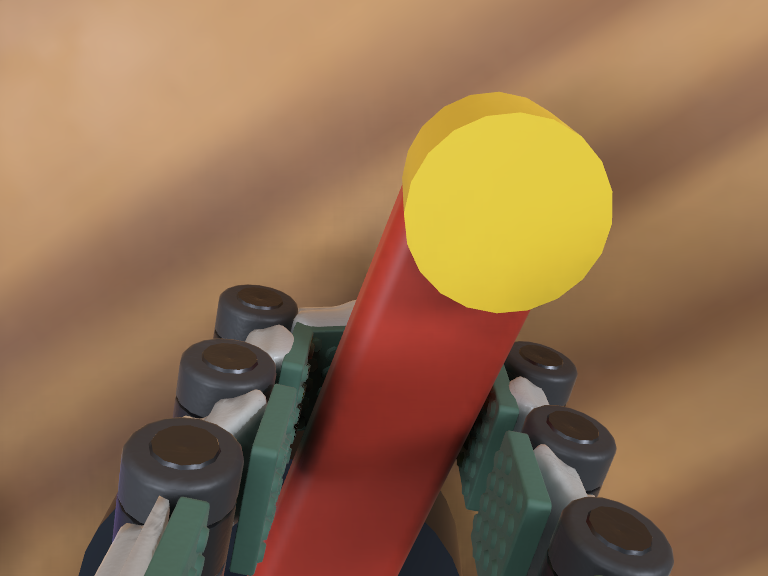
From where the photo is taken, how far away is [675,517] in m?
0.200

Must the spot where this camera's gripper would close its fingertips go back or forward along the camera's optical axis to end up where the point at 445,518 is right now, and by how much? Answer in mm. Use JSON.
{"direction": "forward", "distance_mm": 40}

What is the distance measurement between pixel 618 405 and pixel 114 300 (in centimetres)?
13.0

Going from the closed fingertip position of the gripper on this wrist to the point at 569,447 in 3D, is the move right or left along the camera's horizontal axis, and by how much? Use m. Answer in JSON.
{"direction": "right", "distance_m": 0.027}

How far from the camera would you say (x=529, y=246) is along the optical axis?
0.099 metres

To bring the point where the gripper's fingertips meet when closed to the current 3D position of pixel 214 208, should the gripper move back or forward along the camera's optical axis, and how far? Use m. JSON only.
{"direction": "forward", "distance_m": 0.019}

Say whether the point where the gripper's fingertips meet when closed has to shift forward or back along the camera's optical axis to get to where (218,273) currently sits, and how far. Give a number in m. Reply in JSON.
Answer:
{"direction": "forward", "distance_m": 0.025}

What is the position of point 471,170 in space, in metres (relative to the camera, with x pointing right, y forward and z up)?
(0.011, 0.095, 0.015)

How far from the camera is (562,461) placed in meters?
0.110

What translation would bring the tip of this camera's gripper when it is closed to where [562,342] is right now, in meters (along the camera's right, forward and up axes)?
(0.043, 0.031, 0.002)

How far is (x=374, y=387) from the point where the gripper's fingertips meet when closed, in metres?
0.031

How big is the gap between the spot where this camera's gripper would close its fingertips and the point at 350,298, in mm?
32

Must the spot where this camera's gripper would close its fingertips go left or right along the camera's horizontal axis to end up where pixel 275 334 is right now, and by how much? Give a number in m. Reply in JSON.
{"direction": "left", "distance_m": 0.020}

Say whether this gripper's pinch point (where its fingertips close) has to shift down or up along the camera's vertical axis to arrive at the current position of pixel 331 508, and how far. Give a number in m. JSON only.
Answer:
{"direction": "down", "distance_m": 0.023}

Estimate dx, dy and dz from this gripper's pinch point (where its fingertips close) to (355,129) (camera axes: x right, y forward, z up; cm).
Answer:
(-0.8, 1.2, 5.1)

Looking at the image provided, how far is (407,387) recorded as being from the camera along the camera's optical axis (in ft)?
0.386

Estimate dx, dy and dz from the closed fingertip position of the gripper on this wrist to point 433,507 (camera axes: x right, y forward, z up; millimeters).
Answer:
(11, 35, -40)

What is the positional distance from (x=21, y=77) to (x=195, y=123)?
0.125ft

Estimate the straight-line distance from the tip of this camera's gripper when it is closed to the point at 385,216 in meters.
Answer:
0.038

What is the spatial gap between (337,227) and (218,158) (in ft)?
0.102
